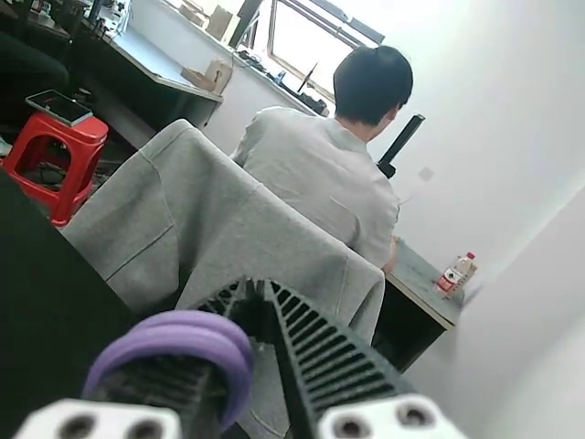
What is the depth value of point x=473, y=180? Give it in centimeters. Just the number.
197.3
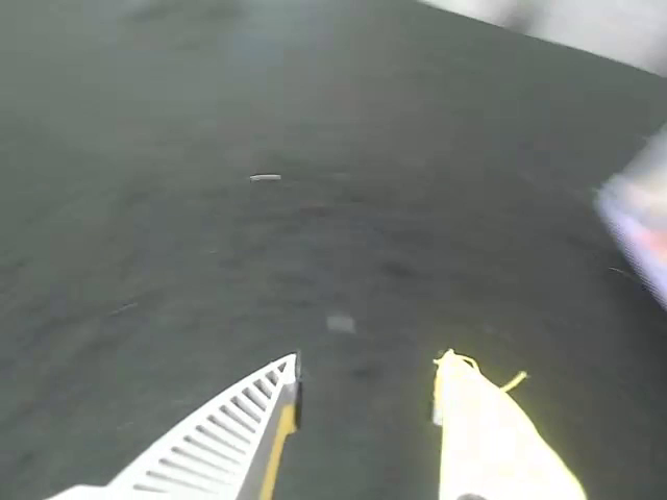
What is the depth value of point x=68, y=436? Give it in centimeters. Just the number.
25.7
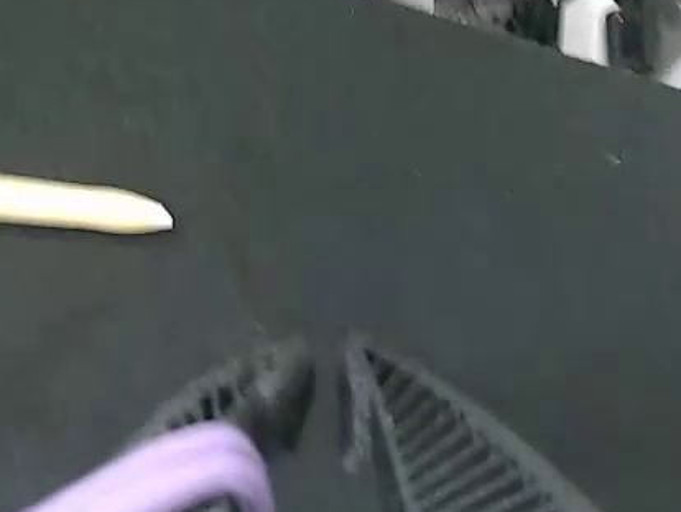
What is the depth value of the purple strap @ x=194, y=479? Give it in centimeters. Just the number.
8.9
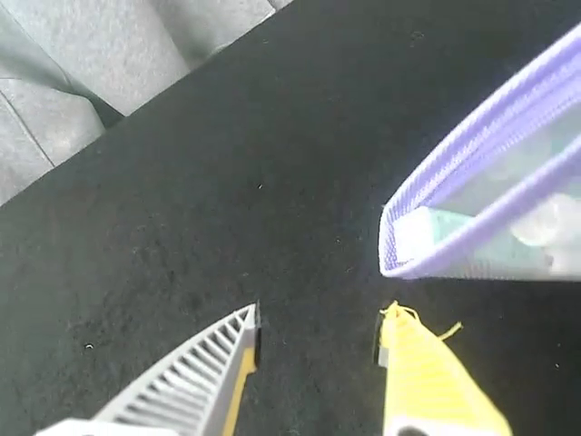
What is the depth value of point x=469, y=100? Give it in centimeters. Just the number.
28.7
